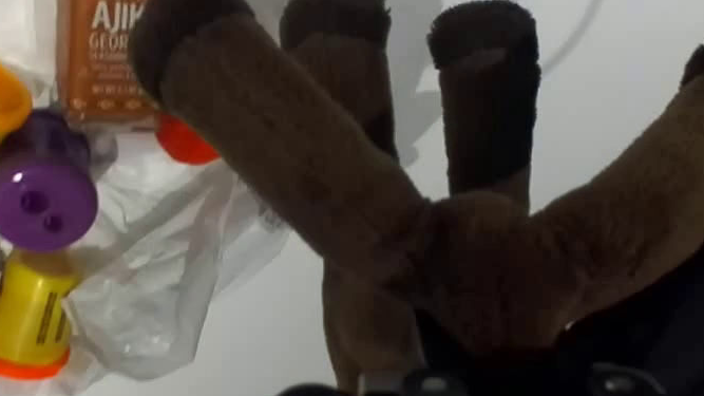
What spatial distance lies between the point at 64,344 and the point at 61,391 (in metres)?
0.061

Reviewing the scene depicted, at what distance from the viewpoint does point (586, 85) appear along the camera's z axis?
0.538 metres

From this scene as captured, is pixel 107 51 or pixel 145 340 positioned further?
pixel 145 340

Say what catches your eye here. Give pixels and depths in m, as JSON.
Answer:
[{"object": "open white plastic bag", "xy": [155, 315], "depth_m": 0.384}, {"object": "brown plush toy", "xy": [477, 252], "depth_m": 0.145}, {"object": "purple container", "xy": [41, 195], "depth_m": 0.334}]

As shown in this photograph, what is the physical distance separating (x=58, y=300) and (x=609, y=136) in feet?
1.321

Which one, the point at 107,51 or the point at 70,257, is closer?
the point at 107,51

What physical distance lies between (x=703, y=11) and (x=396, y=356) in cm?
48.5

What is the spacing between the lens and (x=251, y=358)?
0.541 metres

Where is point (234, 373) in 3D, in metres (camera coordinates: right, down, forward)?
(-0.083, 0.125, 0.542)

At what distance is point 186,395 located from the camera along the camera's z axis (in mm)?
532

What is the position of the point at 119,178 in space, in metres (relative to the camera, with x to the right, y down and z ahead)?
(-0.120, -0.010, 0.399)

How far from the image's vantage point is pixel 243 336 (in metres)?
0.524

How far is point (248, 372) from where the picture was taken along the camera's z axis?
21.58 inches

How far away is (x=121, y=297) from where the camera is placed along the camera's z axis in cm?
38.7

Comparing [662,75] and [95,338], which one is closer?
[95,338]

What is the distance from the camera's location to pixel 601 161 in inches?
23.33

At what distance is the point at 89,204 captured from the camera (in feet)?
1.123

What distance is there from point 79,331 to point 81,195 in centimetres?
9.8
